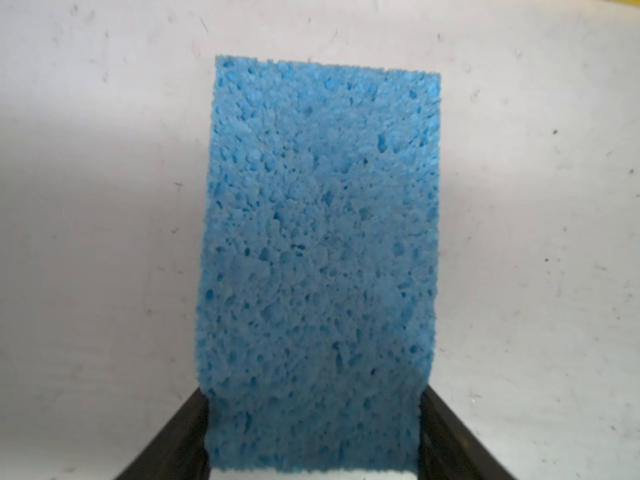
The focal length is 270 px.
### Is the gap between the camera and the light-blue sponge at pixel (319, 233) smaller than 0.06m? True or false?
false

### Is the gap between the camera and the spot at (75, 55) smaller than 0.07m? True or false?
false

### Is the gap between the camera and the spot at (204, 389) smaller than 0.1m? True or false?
true

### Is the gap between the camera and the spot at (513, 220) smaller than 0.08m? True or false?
false

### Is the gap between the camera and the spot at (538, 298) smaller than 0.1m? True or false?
false

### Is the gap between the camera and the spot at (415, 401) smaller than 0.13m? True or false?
true

